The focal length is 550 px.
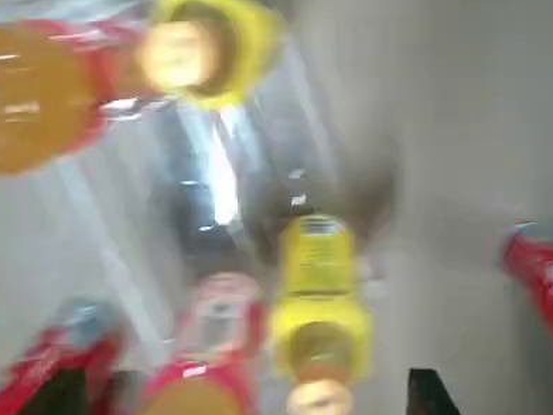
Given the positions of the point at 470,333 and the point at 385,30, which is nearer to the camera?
the point at 385,30

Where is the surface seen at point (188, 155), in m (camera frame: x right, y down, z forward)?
(-0.078, -0.047, 0.489)

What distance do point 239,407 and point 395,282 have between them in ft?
0.822

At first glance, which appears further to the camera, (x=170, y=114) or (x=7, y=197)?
(x=7, y=197)

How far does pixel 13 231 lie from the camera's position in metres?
0.530

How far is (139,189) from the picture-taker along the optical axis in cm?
50.4

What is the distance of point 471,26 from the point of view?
0.433m

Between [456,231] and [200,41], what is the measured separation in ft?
1.086

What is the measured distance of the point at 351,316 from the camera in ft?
1.097

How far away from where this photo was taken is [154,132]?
0.485 m

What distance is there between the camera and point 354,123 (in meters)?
0.467

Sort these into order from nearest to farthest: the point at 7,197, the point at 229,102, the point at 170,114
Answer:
1. the point at 229,102
2. the point at 170,114
3. the point at 7,197

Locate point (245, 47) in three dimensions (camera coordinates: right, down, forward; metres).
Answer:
(-0.016, -0.082, 0.281)

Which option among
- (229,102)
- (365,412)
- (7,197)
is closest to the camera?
(229,102)

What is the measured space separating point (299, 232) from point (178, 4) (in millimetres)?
232

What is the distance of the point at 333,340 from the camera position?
1.070 ft

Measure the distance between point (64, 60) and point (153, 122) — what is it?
0.816 ft

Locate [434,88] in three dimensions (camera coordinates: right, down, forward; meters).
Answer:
(0.131, -0.098, 0.451)

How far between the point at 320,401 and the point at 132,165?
0.952ft

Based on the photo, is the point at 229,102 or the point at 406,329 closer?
the point at 229,102

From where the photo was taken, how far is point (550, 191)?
47.1 centimetres

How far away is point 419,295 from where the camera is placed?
51.5 cm

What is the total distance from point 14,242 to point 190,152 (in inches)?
7.96
